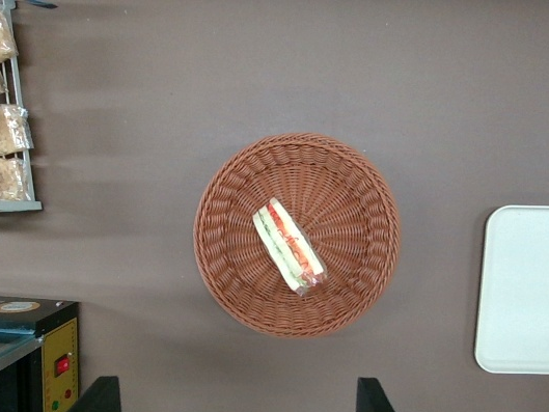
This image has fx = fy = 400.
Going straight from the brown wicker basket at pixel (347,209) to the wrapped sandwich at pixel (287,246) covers 5 in.
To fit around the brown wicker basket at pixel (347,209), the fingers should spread 11 in.
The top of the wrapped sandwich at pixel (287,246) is 5 in above the tabletop.
